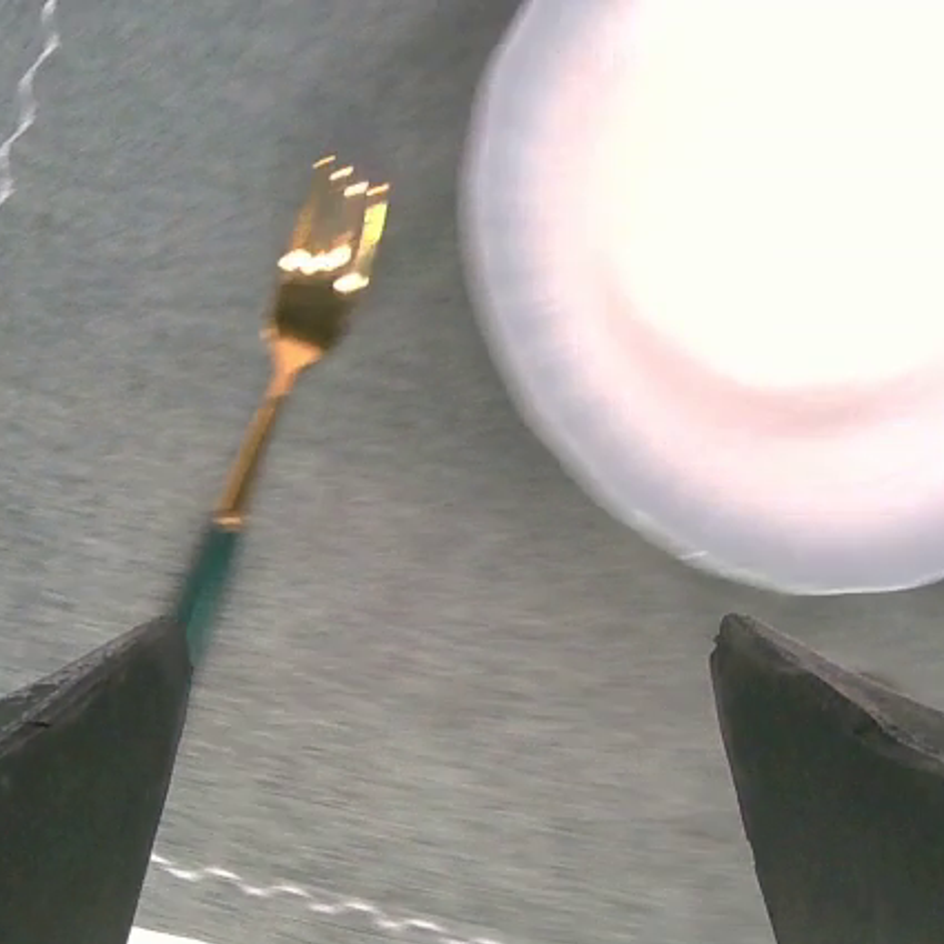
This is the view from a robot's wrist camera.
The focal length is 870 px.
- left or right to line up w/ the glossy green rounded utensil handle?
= left
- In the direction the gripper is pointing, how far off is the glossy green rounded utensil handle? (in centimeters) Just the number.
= 7.3
